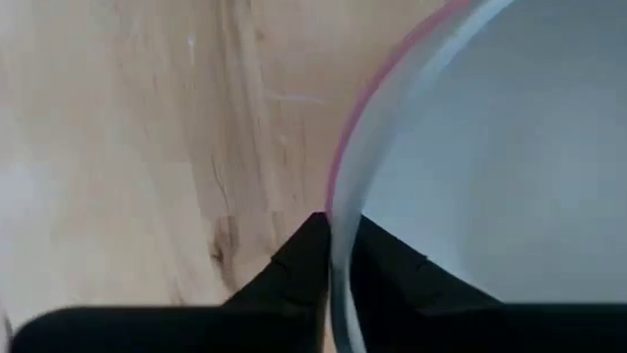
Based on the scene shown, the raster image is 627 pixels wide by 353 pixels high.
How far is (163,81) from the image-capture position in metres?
0.186

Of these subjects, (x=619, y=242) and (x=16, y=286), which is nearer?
(x=619, y=242)

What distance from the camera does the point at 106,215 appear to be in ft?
0.670

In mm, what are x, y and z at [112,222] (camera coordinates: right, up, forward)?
(-113, -26, 205)

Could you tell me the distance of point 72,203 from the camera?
20.4 centimetres

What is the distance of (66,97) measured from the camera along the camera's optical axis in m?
0.191

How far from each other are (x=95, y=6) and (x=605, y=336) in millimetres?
222

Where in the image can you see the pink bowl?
(342, 155)

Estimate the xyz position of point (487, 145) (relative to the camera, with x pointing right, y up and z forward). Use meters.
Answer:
(0.057, 0.010, 0.122)

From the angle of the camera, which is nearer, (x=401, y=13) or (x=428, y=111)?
(x=428, y=111)

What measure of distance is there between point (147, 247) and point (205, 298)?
0.145ft

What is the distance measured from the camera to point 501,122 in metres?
0.120

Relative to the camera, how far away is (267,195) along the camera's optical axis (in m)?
0.196

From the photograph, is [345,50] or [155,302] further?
[155,302]

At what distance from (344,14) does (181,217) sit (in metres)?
0.135

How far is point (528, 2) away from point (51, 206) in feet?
0.793

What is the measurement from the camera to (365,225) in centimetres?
9.4

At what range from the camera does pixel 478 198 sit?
4.98 inches
